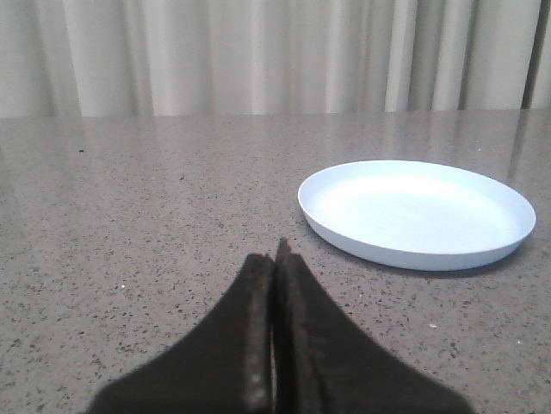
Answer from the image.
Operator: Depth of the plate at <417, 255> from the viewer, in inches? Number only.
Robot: 10.8
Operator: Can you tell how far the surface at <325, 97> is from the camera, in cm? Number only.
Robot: 75.2
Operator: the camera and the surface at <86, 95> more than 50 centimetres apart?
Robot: yes
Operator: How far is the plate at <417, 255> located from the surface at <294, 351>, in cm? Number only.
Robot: 21.7
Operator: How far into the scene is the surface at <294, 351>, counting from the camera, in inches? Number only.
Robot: 3.0
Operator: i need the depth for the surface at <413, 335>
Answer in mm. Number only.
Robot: 230
